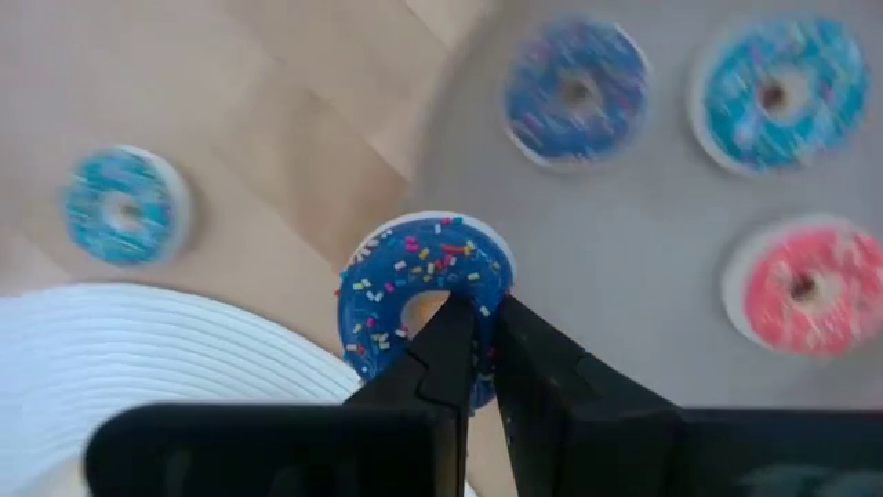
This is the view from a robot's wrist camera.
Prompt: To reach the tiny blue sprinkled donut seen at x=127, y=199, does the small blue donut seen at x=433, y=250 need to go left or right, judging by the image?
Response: Left.

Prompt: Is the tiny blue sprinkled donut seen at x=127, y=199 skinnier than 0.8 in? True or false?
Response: False.

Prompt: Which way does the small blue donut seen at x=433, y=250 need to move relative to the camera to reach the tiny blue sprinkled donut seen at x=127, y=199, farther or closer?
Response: Farther.

